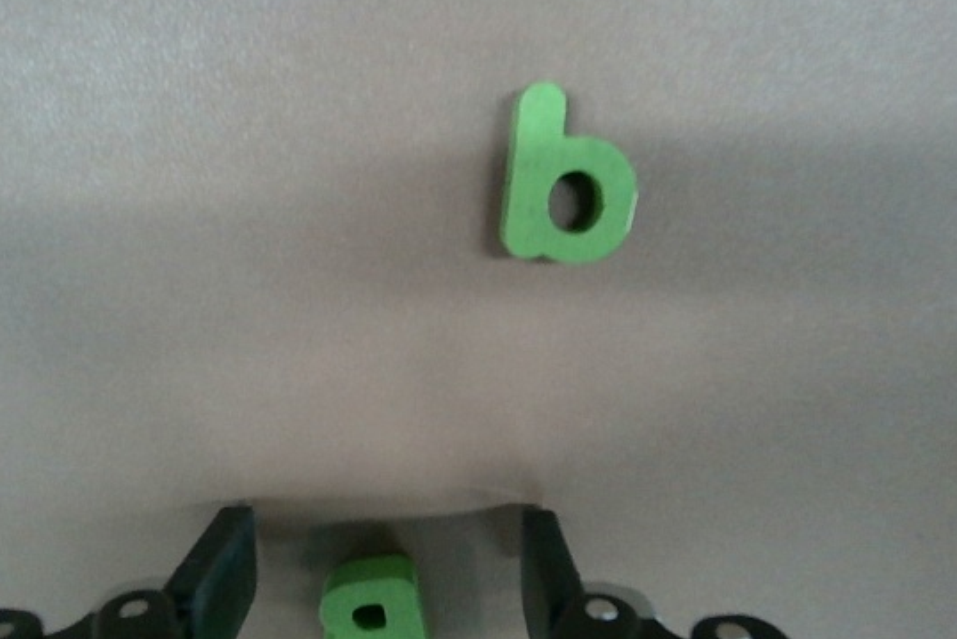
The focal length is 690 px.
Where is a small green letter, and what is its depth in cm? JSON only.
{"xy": [548, 155], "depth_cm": 12.7}
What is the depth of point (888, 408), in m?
0.15
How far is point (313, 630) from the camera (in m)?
0.16
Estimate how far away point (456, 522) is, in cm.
15.5
